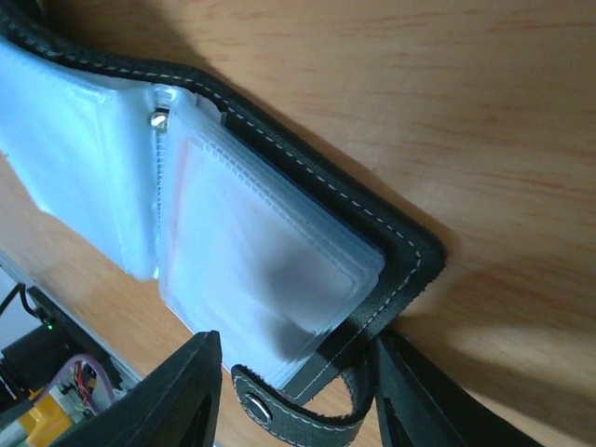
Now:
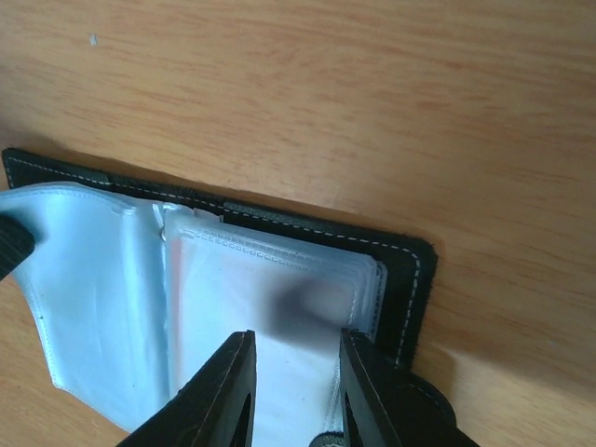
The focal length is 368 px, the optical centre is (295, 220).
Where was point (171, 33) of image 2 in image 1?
out of view
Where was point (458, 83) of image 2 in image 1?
out of view
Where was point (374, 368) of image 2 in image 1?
on the gripper
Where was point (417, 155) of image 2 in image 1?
[273, 39]
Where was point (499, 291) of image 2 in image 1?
[398, 186]
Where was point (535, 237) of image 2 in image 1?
[412, 108]
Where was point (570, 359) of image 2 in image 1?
[497, 263]
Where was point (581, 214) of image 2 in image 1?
[454, 62]
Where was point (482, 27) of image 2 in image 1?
out of view
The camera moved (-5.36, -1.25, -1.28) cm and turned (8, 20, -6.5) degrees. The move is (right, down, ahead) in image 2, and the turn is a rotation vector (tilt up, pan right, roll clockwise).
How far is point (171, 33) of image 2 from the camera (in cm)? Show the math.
In image 1: out of view, so can't triangulate
Depth ≈ 9.7 cm
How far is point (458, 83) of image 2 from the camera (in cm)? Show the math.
In image 1: out of view, so can't triangulate
Depth ≈ 7.5 cm
